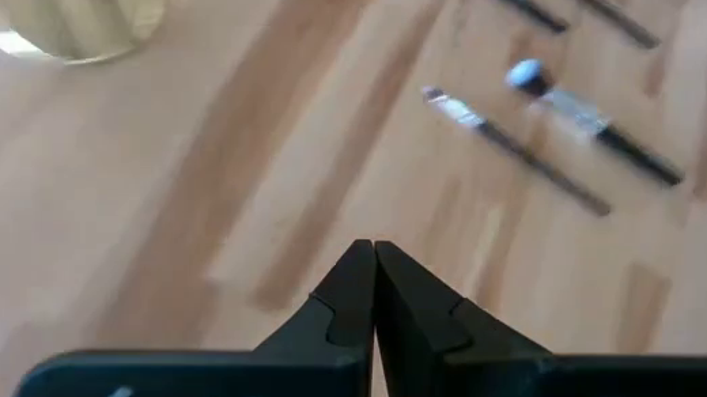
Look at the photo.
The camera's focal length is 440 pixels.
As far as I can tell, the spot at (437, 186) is 0.261 metres from the camera.
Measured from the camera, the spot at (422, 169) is 0.261 metres away.
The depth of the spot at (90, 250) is 0.198 metres.
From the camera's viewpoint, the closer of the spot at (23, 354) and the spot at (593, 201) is the spot at (23, 354).
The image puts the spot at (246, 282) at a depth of 0.216 metres.
